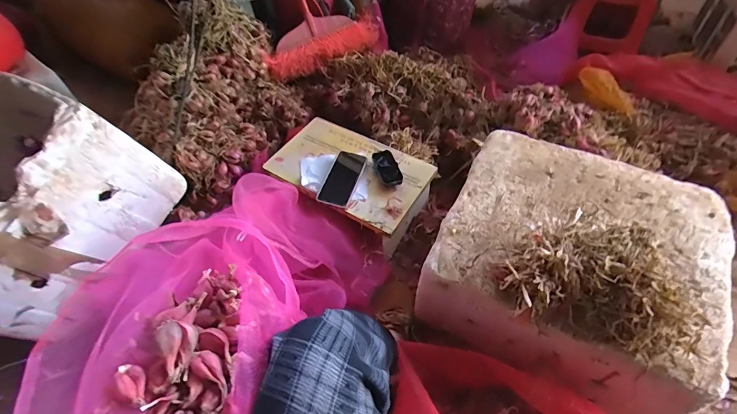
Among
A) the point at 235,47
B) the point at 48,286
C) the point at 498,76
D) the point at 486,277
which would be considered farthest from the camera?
the point at 498,76

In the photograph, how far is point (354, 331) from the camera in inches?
18.77

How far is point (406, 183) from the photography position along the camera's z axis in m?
0.907

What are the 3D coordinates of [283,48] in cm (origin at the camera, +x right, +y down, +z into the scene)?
(-27.6, -51.8, 122.4)

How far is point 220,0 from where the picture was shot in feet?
3.462

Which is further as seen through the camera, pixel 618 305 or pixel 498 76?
pixel 498 76

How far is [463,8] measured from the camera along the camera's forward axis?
57.16 inches

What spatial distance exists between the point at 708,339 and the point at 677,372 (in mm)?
77

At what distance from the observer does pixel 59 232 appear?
694 millimetres

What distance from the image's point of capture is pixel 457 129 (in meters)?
1.063

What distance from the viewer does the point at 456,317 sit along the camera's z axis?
715 mm

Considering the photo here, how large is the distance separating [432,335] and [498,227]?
1.082 feet

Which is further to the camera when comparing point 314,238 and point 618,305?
point 314,238

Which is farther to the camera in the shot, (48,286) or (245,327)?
(48,286)

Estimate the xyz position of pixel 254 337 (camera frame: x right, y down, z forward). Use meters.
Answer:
(-0.140, 0.161, 0.464)

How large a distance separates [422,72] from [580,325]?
0.837 m

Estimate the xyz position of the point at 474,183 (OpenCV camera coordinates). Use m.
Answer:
(0.208, -0.047, 0.739)

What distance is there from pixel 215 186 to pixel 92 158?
0.291 meters

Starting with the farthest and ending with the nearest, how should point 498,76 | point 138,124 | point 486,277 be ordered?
point 498,76 → point 138,124 → point 486,277

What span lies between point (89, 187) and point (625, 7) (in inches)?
69.43

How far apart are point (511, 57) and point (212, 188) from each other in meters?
1.320

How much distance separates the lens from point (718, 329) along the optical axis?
0.551 metres

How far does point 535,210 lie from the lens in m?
0.686
